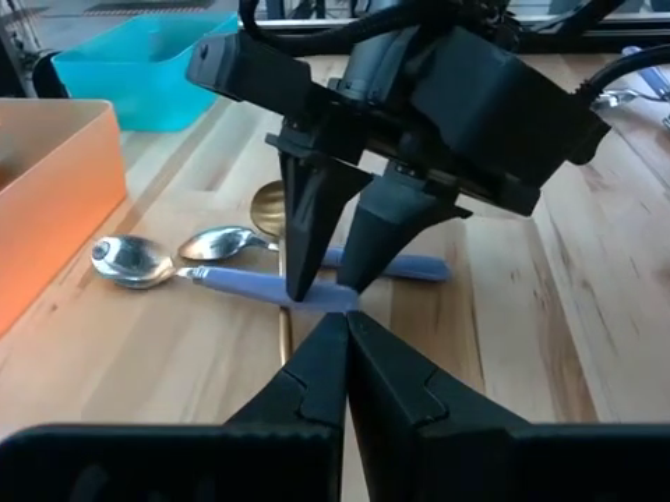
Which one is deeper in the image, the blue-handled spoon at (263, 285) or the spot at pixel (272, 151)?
the spot at pixel (272, 151)
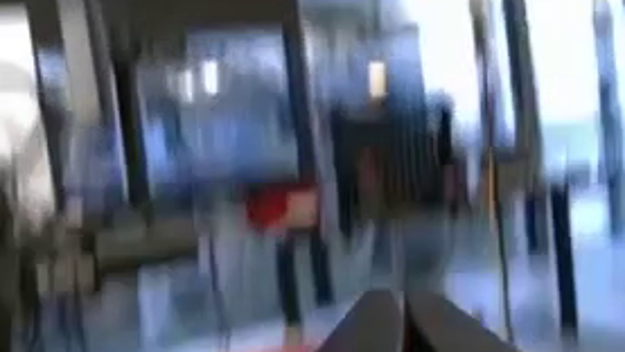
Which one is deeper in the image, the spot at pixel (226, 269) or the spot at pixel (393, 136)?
the spot at pixel (226, 269)
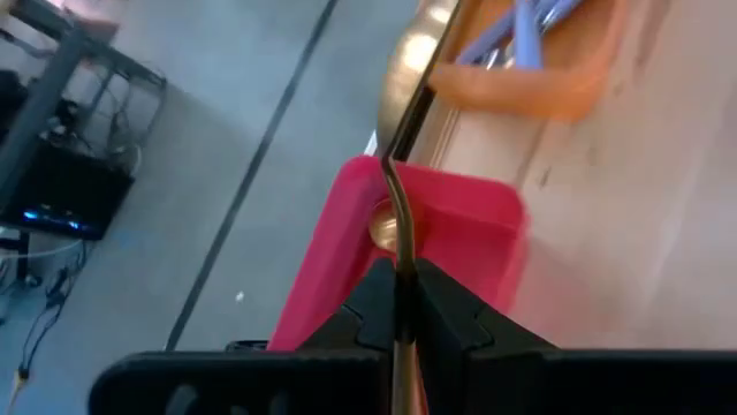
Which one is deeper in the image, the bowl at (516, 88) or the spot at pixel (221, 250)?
the spot at pixel (221, 250)
